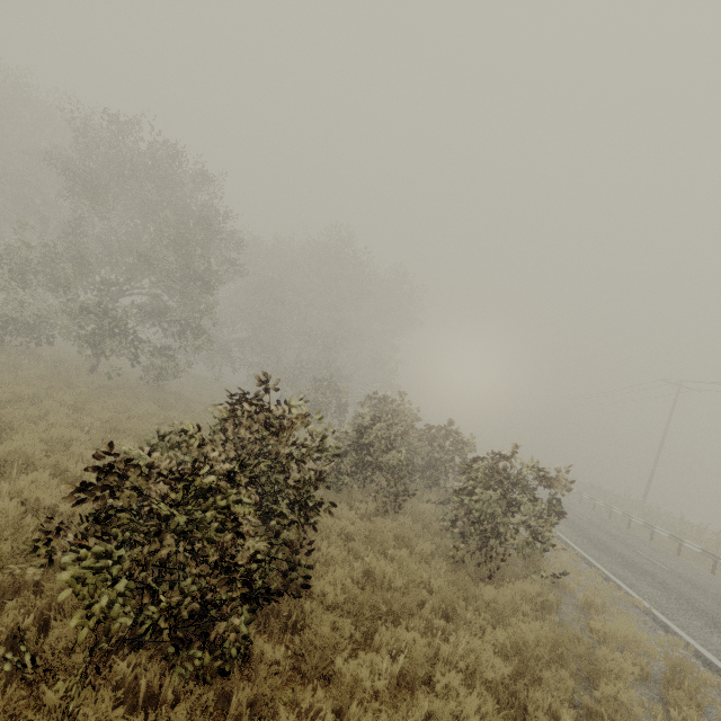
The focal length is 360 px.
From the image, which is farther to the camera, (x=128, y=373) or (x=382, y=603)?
(x=128, y=373)

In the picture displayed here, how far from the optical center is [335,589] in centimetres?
529

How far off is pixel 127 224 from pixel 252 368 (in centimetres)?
1566

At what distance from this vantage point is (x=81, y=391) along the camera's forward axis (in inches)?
465

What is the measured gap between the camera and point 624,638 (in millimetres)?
6645

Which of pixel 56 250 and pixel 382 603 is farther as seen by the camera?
pixel 56 250

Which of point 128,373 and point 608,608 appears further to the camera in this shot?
point 128,373

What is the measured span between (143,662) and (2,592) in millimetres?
1909

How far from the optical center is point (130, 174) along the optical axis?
50.0 ft

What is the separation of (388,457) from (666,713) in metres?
6.54

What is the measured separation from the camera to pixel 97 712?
8.49ft

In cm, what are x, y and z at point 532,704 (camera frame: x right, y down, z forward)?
(211, 424, 444)

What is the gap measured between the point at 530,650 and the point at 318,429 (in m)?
4.28

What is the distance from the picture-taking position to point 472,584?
686 centimetres

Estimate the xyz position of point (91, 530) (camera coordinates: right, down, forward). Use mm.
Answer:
(-2342, 1478, 3143)

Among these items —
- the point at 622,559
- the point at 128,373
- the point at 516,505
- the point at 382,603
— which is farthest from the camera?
the point at 128,373

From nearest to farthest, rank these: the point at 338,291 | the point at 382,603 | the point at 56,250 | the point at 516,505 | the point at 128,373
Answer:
the point at 382,603 < the point at 516,505 < the point at 56,250 < the point at 128,373 < the point at 338,291

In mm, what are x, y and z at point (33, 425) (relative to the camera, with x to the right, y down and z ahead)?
(-7149, 1415, 7875)

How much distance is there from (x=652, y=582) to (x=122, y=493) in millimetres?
14603

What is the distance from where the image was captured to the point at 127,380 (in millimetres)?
17547

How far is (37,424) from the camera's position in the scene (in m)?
8.69

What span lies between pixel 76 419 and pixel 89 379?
716cm

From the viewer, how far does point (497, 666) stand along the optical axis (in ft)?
14.9
